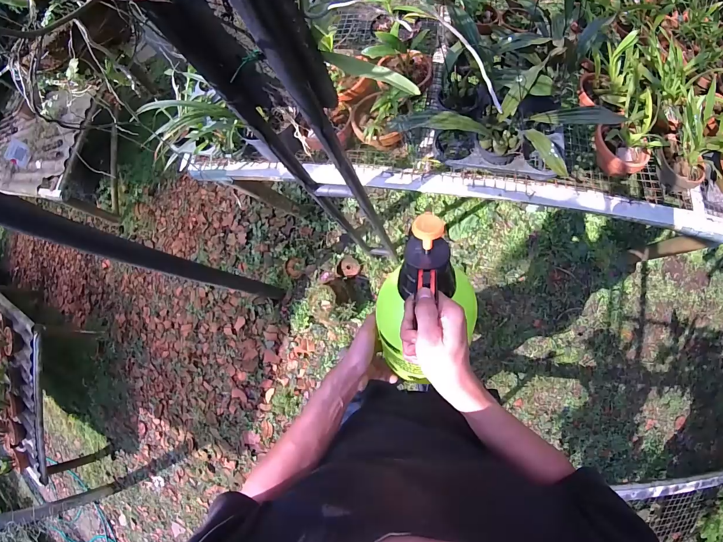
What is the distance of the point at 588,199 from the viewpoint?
69.0 cm

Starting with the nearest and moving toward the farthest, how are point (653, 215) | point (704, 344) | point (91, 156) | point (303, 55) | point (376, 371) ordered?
point (303, 55) → point (376, 371) → point (653, 215) → point (704, 344) → point (91, 156)

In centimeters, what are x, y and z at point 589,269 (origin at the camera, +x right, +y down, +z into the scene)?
(93.0, 0.2, 125.5)

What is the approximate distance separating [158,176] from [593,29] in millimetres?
1980

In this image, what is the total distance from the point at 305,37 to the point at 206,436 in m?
1.63

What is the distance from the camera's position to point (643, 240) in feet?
4.03

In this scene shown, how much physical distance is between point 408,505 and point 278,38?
1.363ft

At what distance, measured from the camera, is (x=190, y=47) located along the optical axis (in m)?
0.29

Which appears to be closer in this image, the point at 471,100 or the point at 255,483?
the point at 255,483

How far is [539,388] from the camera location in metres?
1.25

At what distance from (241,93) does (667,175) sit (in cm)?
88.7

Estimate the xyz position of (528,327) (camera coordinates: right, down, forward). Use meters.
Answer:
(0.660, 0.228, 1.308)

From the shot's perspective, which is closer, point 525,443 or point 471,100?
point 525,443

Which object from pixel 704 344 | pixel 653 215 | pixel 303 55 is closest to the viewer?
pixel 303 55

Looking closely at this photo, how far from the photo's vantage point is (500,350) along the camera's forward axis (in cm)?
131.0

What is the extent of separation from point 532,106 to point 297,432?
81.8 cm

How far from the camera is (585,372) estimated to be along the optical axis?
1211mm

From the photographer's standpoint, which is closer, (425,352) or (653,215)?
(425,352)

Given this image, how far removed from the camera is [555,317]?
129.2cm

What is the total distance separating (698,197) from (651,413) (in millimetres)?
1049

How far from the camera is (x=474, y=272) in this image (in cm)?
137.5

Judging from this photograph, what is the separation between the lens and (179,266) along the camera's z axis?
2.786 ft

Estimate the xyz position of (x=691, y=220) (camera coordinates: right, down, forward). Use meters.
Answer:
(0.798, -0.114, 0.584)
